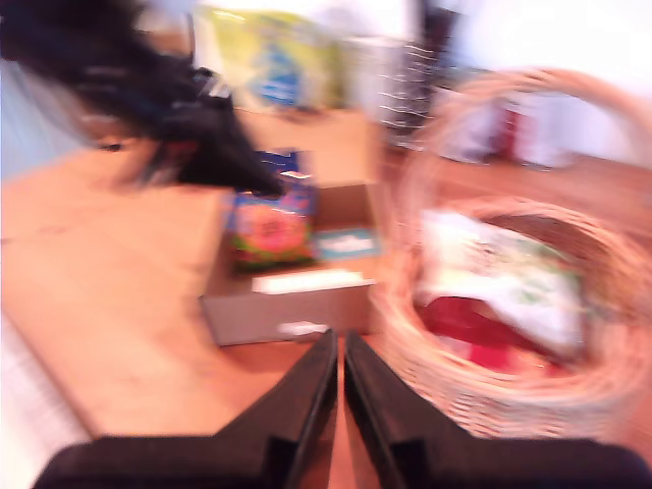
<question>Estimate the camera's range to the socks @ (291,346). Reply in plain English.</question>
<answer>I can't spot any socks.</answer>
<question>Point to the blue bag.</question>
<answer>(270,218)</answer>
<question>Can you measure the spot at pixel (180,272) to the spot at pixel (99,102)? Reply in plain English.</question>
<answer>Somewhere around 12.1 in.</answer>
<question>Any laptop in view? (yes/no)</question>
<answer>No</answer>
